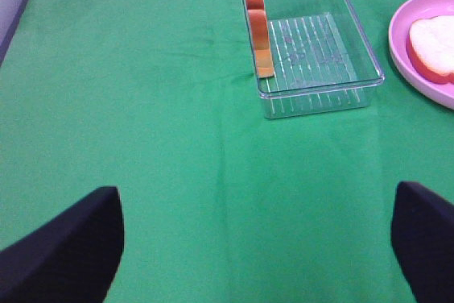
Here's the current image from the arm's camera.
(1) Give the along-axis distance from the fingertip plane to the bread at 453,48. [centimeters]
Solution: 35.4
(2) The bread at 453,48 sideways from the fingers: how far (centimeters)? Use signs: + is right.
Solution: +23.4
